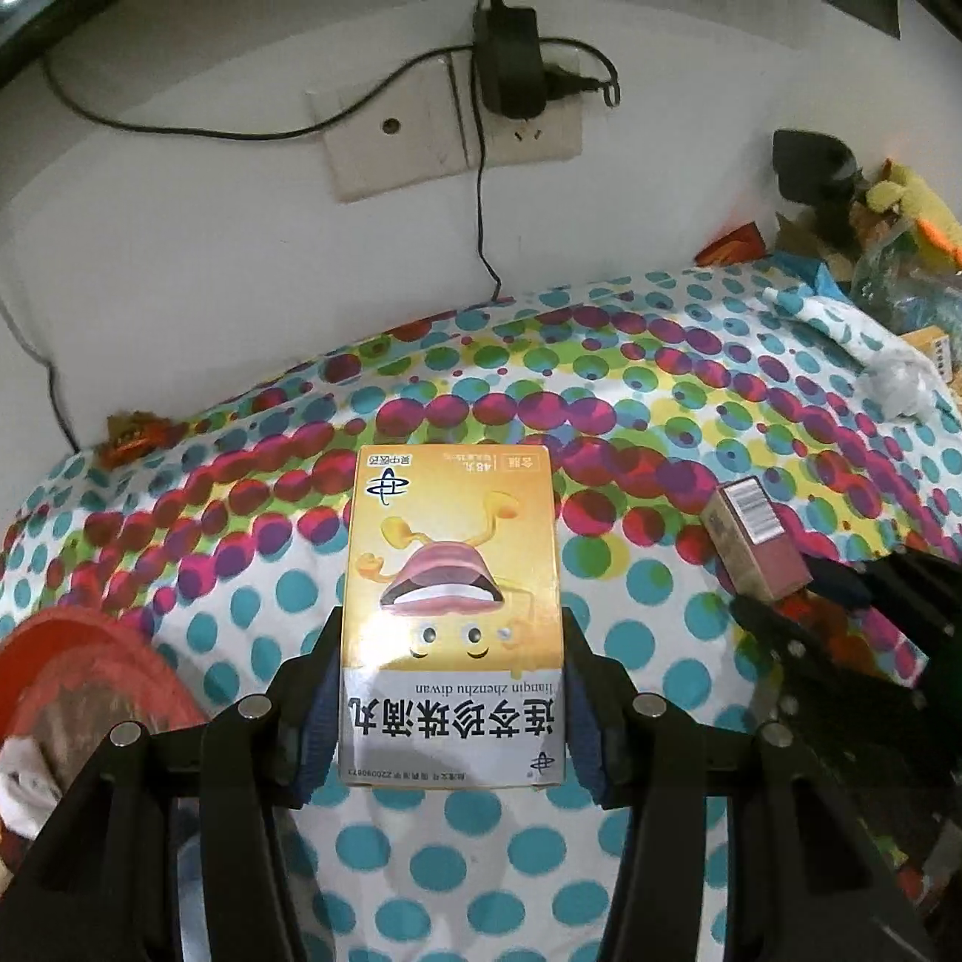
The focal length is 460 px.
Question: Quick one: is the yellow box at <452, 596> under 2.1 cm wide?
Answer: nope

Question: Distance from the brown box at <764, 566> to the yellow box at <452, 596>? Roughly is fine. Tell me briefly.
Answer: Straight line: 16 cm.

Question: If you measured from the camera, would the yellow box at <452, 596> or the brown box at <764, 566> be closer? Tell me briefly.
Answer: It looks like the yellow box is nearer.

